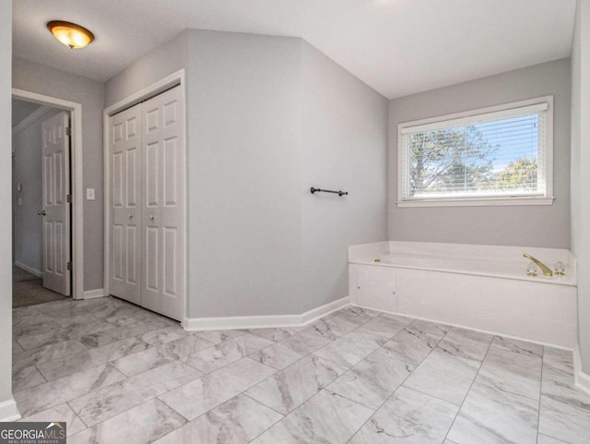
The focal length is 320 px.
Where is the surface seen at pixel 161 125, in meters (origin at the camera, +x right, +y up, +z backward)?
(-1.15, 0.83, -2.72)

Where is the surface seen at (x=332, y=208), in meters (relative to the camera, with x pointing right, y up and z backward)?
(0.34, 0.13, -2.90)

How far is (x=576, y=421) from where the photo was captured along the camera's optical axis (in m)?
1.38

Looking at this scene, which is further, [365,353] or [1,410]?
[365,353]

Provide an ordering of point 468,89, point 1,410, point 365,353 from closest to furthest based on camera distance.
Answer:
point 1,410, point 365,353, point 468,89

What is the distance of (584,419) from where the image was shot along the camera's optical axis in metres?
1.40

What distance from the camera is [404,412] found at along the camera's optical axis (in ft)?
4.71

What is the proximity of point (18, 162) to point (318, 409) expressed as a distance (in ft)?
19.3

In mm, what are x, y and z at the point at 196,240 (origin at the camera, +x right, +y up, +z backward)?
(-759, -142, -2443)

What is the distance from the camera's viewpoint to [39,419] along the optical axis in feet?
4.45

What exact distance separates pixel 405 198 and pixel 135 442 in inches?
132

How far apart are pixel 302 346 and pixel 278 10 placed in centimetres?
231

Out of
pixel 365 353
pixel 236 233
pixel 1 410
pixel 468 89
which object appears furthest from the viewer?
pixel 468 89

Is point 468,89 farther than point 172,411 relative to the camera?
Yes

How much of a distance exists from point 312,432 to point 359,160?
256cm

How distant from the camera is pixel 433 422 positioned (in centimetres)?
137

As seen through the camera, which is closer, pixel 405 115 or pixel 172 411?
pixel 172 411

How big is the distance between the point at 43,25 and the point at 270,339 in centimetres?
290

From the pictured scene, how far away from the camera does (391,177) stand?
12.5 ft

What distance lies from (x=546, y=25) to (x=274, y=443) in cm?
321

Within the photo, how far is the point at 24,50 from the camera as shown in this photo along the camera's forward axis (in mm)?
2764

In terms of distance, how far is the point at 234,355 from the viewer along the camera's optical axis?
2.00m

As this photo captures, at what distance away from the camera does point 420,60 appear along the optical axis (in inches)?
113
